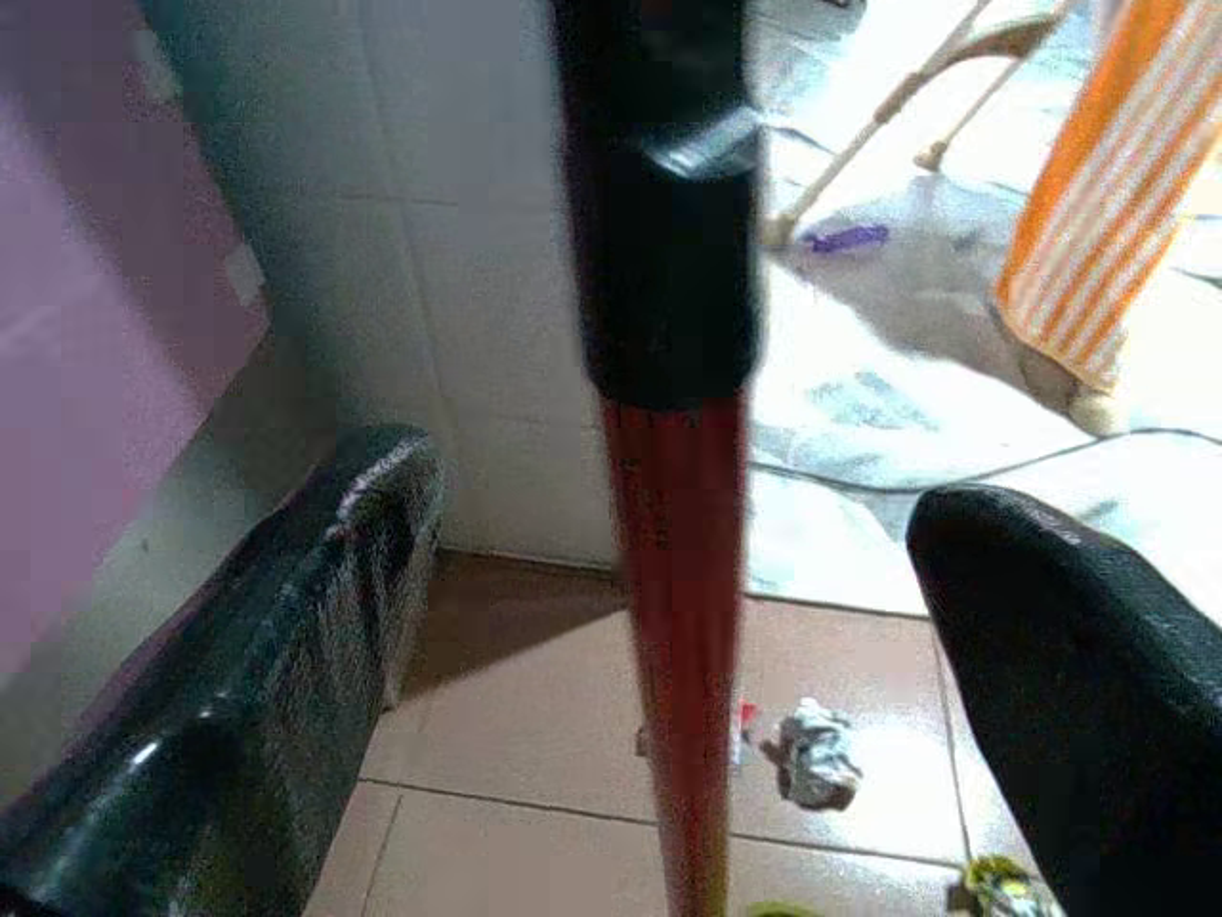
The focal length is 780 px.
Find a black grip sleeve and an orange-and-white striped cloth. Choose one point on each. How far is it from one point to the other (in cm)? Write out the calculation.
Black grip sleeve: pixel (669, 383), depth ≈ 8.1 cm
Orange-and-white striped cloth: pixel (1127, 191), depth ≈ 102.7 cm
Gap across the image ≈ 76.0 cm
Depth gap = 102.7 − 8.1 = 94.6 cm
Straight-line distance = √(gap across the image² + depth gap²) = √(76.0² + 94.6²) = 121.3 cm
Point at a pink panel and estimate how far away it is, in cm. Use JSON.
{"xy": [96, 383], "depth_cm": 43.8}
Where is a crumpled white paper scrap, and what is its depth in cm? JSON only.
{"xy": [820, 751], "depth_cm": 80.8}
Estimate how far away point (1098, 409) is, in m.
1.15
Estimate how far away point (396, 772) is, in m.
0.84
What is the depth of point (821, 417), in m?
1.18
